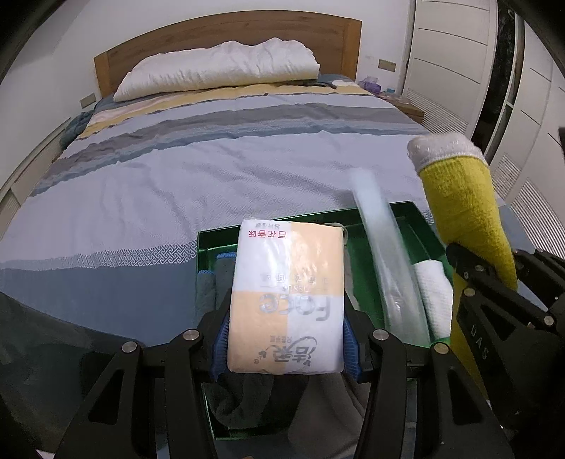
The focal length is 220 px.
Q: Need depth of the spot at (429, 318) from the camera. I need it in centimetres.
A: Around 20.3 cm.
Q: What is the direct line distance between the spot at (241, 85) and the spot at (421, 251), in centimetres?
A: approx 102.3 cm
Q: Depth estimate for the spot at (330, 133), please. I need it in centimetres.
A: 49.7 cm, roughly.
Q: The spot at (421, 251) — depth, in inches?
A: I'd estimate 10.8 in.
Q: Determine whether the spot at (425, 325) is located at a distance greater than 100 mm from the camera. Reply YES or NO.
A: YES
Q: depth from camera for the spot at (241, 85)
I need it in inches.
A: That's 33.4 in.
